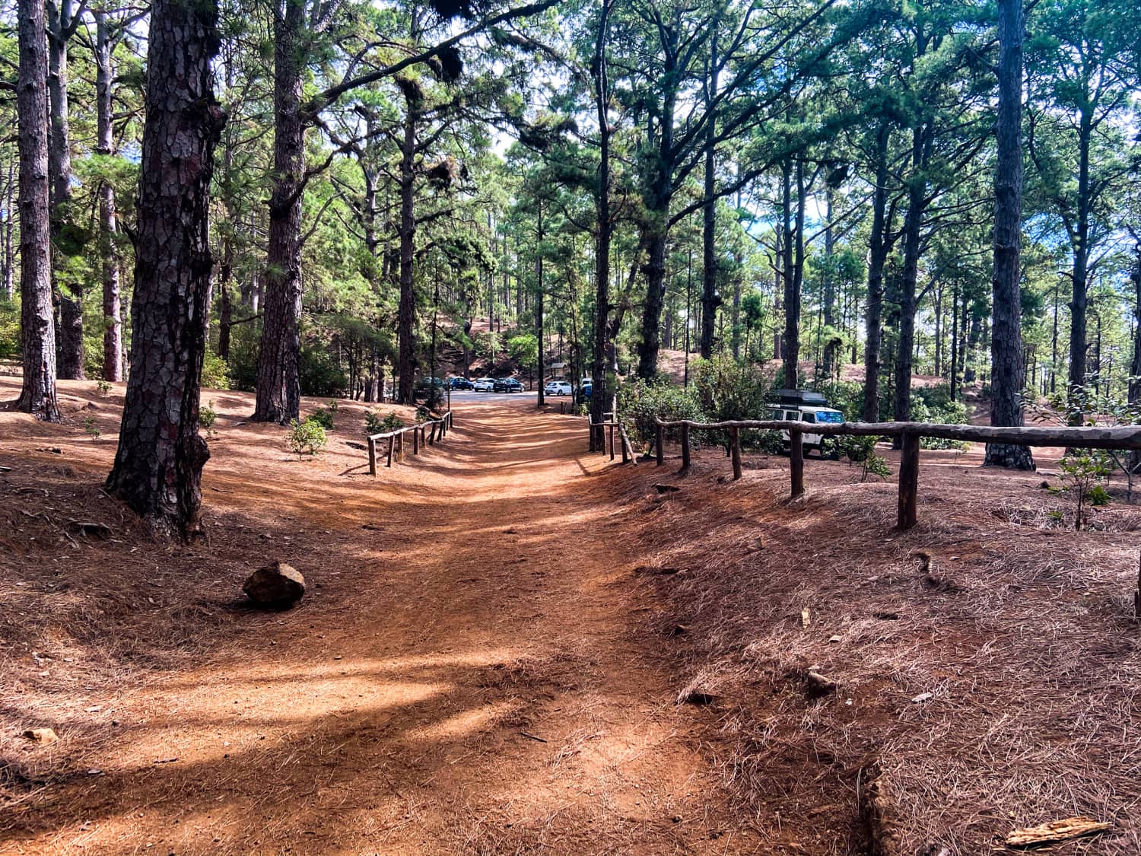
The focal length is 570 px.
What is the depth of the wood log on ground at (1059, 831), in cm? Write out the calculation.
Opposite edges: (1006, 844), (1111, 823)
Actual size ≈ 35.3 cm
Size in pixels = √((1111 − 1006)² + (844 − 823)²) = 107 px
Distance from the camera = focal length × actual size ÷ size in pixels = 570 × 35.3 ÷ 107 = 188.0 cm
